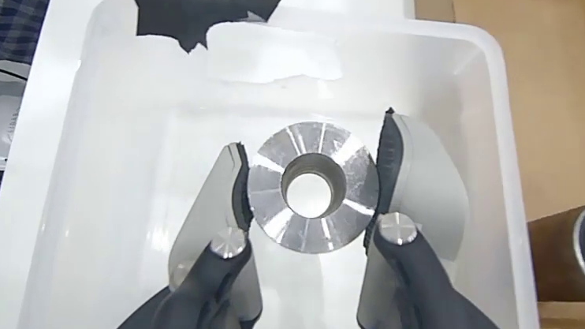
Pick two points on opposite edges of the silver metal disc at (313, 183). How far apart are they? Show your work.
Physical span ≈ 4.0 cm
Endpoints: (313, 121), (313, 253)
Span in the image = 253 - 121 = 132 px
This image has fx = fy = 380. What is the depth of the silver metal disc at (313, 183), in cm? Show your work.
Depth = focal length × physical span / span in the image = 380 × 4.0 / 132 = 11.5 cm
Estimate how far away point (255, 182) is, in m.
0.112
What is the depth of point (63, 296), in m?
0.151
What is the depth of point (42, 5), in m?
0.355
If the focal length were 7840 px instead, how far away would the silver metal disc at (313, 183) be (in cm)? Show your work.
Depth = focal length × physical span / span in the image = 7840 × 4.0 / 132 = 237.6 cm
